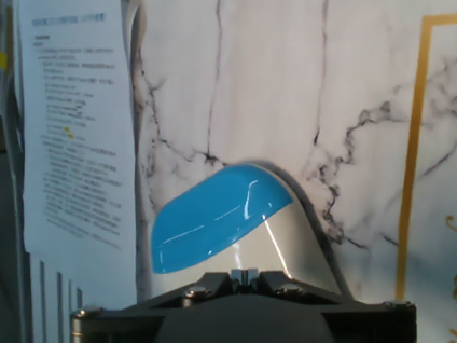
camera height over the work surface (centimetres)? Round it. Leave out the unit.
25
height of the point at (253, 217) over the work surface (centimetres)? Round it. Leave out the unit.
3
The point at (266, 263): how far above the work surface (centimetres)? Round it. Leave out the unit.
3
